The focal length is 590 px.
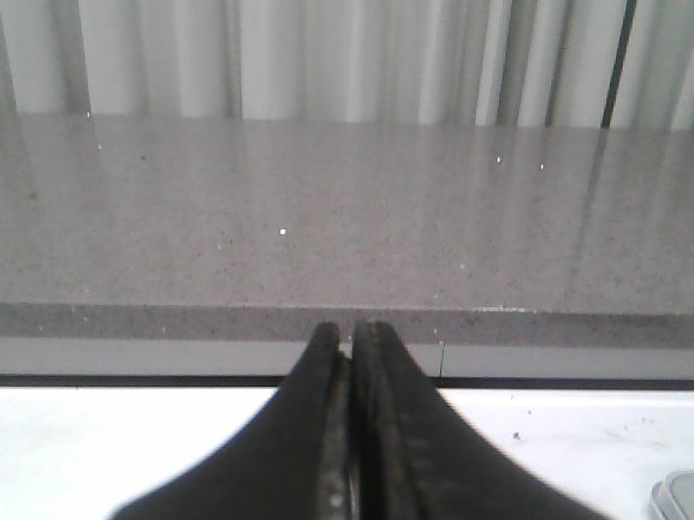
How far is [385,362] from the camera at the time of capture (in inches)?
4.07

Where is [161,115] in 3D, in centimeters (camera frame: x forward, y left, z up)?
(113.4, 35.6, 27.8)

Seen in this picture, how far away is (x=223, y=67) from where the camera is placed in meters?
1.099

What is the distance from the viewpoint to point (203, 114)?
3.675 ft

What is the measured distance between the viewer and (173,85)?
3.610 ft

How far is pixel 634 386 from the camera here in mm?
586

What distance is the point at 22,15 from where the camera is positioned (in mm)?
1018

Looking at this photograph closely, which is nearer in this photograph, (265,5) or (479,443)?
(479,443)

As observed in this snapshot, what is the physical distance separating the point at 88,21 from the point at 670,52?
104.3 cm

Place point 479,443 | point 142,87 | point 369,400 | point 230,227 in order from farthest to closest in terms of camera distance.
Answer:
point 142,87
point 230,227
point 369,400
point 479,443

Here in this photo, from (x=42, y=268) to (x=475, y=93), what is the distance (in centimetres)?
80.9

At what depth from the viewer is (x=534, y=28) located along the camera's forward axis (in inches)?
40.79

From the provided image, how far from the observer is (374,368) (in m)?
0.102

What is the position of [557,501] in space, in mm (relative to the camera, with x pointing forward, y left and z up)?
(65, -23, -26)

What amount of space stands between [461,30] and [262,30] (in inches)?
14.04

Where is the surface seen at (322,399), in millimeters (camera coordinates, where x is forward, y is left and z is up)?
(90, 4, -21)

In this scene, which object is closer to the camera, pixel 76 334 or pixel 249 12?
pixel 76 334

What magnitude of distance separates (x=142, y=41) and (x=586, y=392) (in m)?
0.944

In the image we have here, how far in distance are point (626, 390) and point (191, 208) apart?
1.715 feet

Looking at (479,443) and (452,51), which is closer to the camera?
(479,443)

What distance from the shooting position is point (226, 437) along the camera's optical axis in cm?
52.4

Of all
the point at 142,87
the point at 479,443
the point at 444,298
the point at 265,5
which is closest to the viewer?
the point at 479,443

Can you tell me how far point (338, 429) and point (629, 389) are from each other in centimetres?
58.1
